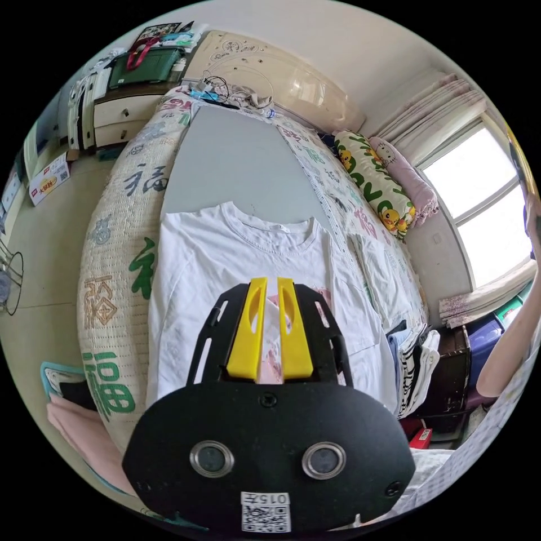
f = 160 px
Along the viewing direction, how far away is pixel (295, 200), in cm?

49.0 centimetres.

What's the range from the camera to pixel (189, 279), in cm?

24.7 centimetres.

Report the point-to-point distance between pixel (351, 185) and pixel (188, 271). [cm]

129.6 centimetres.

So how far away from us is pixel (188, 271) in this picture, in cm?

25.1 centimetres.

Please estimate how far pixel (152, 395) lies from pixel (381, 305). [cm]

71.7 centimetres.

